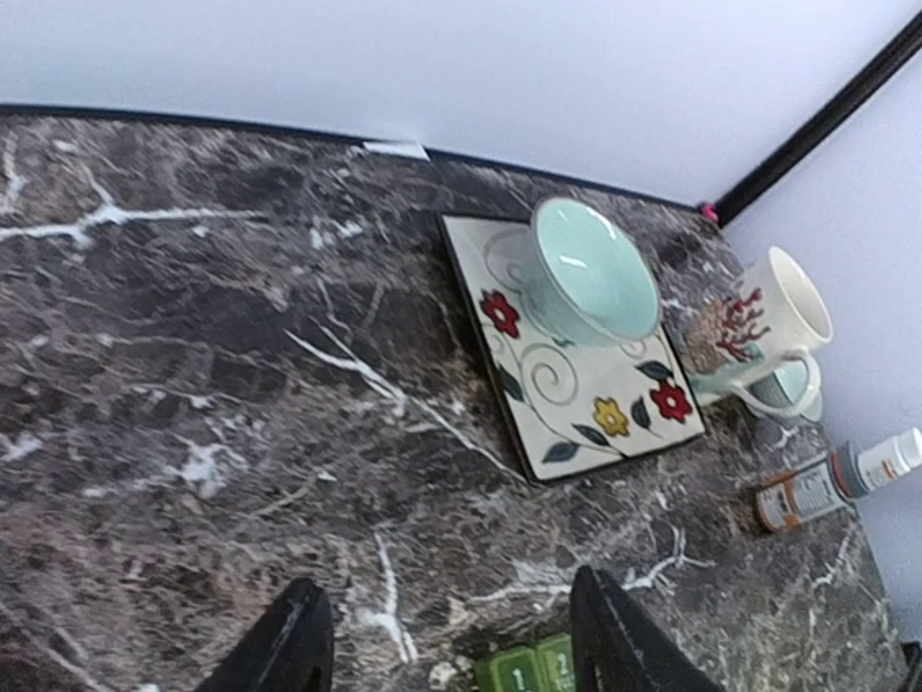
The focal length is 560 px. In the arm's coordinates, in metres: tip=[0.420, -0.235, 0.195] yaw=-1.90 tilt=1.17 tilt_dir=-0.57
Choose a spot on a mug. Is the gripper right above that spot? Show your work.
Mug: pixel (759, 330)
Where the gripper would land: (264, 644)
Gap right in the image ~ 0.321 m
Gap up in the image ~ 0.214 m
Image right, in the arm's axes = (cos(yaw), sin(yaw)) = (cos(-1.90), sin(-1.90)) = (-0.323, -0.946)
Image up, in the arm's axes = (-sin(yaw), cos(yaw)) = (0.946, -0.323)
Move = gap right * image right + gap up * image up = 0.321 * (-0.323, -0.946) + 0.214 * (0.946, -0.323) = (0.099, -0.373) m
Target = tip + move = (0.420, -0.235) + (0.099, -0.373) = (0.519, -0.608) m
Length of the move = sqrt(0.099**2 + (-0.373)**2) = 0.386 m
Lined up (within 0.02 m)? 0.386 >= 0.02, so no
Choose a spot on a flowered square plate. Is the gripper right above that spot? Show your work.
Flowered square plate: pixel (586, 408)
Where the gripper would land: (264, 644)
Gap right in the image ~ 0.202 m
Gap up in the image ~ 0.169 m
Image right, in the arm's axes = (cos(yaw), sin(yaw)) = (cos(-1.90), sin(-1.90)) = (-0.323, -0.946)
Image up, in the arm's axes = (-sin(yaw), cos(yaw)) = (0.946, -0.323)
Move = gap right * image right + gap up * image up = 0.202 * (-0.323, -0.946) + 0.169 * (0.946, -0.323) = (0.095, -0.246) m
Target = tip + move = (0.420, -0.235) + (0.095, -0.246) = (0.515, -0.481) m
Length of the move = sqrt(0.095**2 + (-0.246)**2) = 0.264 m
Lined up (within 0.02 m)? 0.264 >= 0.02, so no
